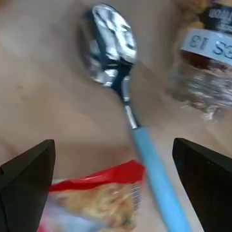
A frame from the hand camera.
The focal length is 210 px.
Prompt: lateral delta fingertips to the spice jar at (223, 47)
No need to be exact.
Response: 4 centimetres to the right

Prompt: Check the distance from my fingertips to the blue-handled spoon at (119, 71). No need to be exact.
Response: 4 centimetres

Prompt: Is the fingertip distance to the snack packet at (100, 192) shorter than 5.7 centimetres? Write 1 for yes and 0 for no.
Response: 1

